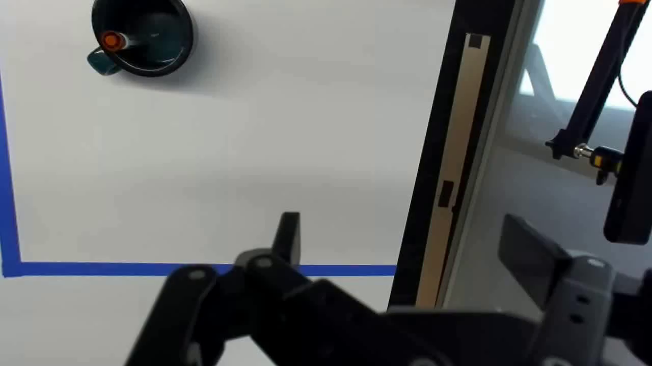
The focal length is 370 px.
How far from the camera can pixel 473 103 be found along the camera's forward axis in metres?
1.562

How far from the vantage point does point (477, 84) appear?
5.041 ft

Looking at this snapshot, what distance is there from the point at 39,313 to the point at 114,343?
0.407ft

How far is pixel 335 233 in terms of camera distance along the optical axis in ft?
2.160

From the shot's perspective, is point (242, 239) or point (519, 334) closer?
point (519, 334)

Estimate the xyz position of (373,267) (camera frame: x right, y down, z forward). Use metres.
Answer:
(0.086, 0.156, 0.702)

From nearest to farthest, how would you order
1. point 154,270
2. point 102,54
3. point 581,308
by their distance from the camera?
1. point 581,308
2. point 102,54
3. point 154,270

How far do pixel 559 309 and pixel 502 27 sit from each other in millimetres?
1657

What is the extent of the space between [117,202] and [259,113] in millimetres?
249

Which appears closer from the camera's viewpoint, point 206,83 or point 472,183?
point 206,83

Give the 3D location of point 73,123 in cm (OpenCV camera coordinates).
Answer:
(-34.7, -8.3, 51.0)

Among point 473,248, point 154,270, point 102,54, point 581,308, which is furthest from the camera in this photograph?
point 473,248

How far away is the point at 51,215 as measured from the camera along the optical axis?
1.783 feet

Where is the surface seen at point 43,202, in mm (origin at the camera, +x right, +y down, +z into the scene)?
(-407, 25, 535)

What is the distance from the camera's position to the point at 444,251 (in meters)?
1.773

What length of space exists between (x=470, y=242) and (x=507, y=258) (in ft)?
5.324

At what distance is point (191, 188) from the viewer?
1.884ft

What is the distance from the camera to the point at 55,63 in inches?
19.02

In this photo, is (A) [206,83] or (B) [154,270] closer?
(A) [206,83]

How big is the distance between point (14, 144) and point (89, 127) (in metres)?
0.098

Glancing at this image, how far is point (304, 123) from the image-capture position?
0.579 meters

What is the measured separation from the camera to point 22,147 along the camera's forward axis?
0.507 meters

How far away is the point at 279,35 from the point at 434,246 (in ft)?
4.716
